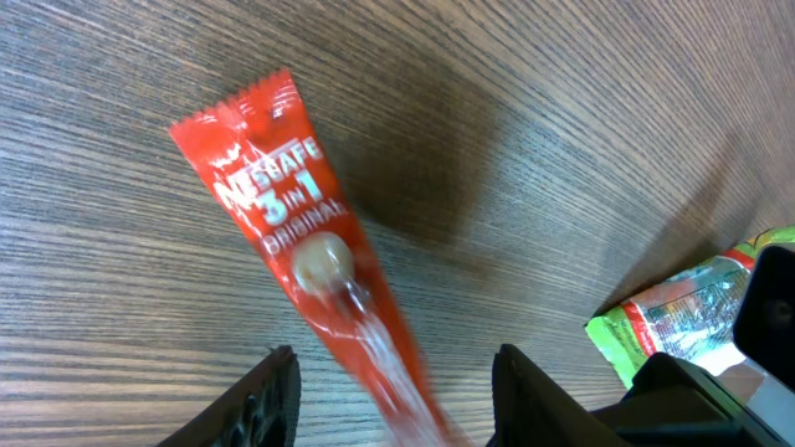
Compute the lateral displacement of the packet at 675,320 from the center of the fingertips. Report lengths in millimetres. Tell me briefly.

175 mm to the right, approximately.

I need the approach-axis distance from the fingertips to the packet at 675,320. Report lengths in millimetres. Tell me briefly.

130 mm ahead.

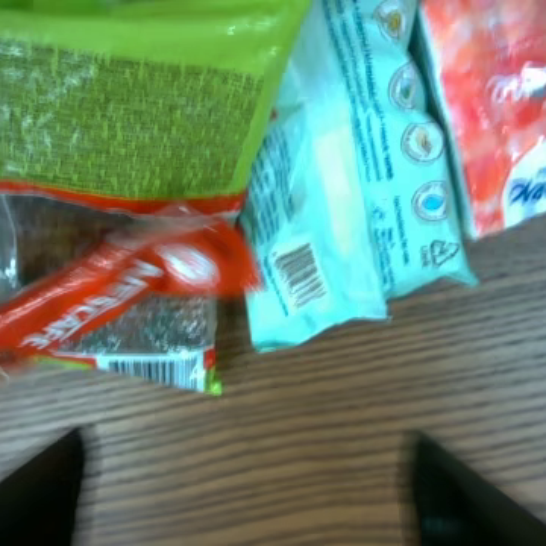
Compute the lateral displacement of the packet at 516,53 from the center of the fingertips. Report lengths in millimetres. Tell me briefly.

72 mm to the right, approximately.

I need the approach-axis distance from the fingertips to the barcode at 298,266. Report lengths in millimetres. Tell me briefly.

84 mm ahead.

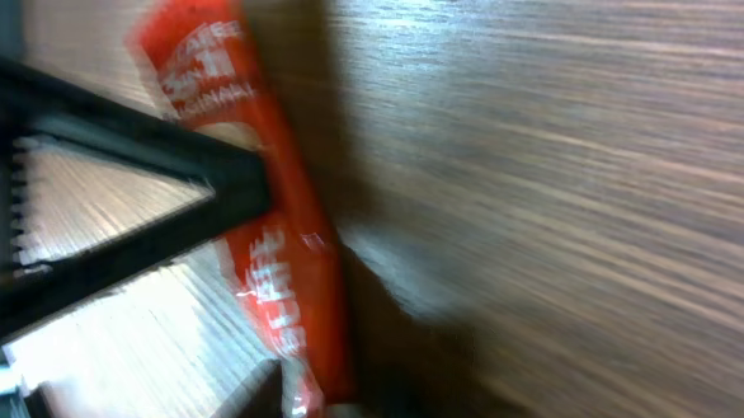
Compute the lateral displacement of the red packet from the center of the fingertips. Report lengths in millimetres. Tell me briefly.

40 mm to the left, approximately.

I need the approach-axis distance from the fingertips to the red packet. Report lengths in millimetres. Tell me briefly.

55 mm ahead.

